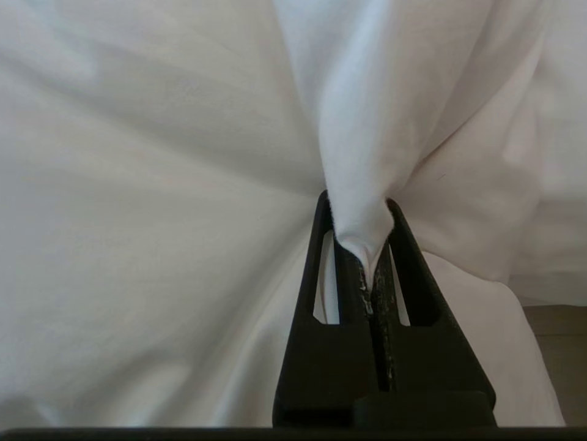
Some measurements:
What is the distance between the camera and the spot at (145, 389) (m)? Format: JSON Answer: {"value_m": 0.15}
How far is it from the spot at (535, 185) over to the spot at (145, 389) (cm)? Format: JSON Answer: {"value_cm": 16}
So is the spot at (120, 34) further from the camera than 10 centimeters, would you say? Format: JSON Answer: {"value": true}
